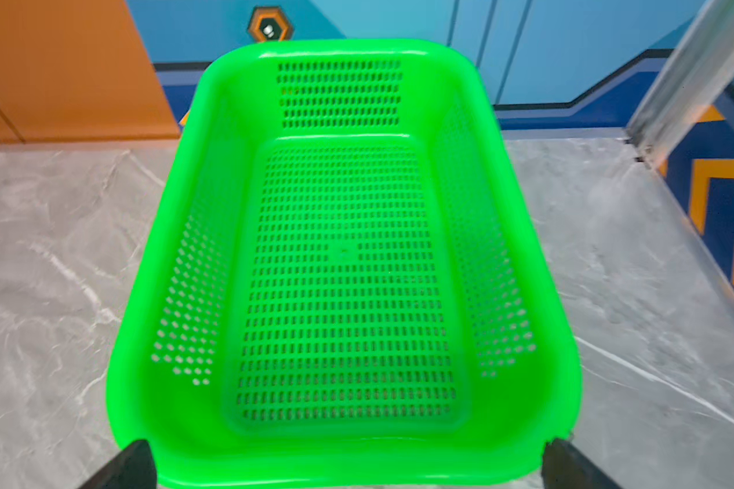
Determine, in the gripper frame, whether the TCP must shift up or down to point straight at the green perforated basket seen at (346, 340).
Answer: down
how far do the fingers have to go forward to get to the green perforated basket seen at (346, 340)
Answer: ~0.193 meters
